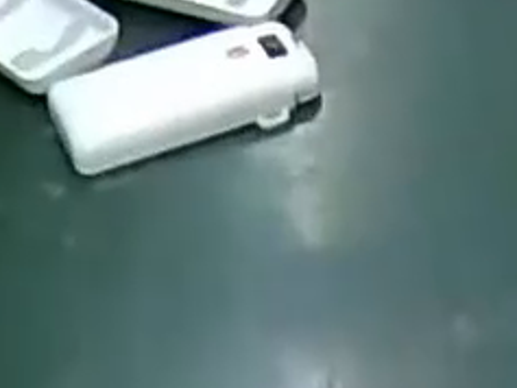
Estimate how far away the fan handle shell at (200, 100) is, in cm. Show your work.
Opposite edges: (54, 127), (316, 59)
True span ≈ 9.6 cm
Span in pixels = √((316 - 54)² + (127 - 59)²) = 271 px
Focal length ≈ 1460 px
Distance from the camera = focal length × true span / span in pixels = 1460 × 9.6 / 271 = 51.7 cm
